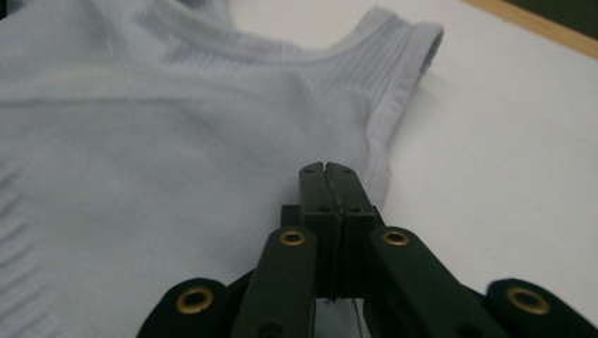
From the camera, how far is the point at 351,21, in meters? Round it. About 0.23 meters from the camera.
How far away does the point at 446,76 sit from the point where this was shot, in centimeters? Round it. Roughly 21 centimeters.
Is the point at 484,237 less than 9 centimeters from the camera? no
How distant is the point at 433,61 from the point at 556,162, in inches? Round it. Roughly 4 inches in a straight line.
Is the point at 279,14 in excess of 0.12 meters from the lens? yes
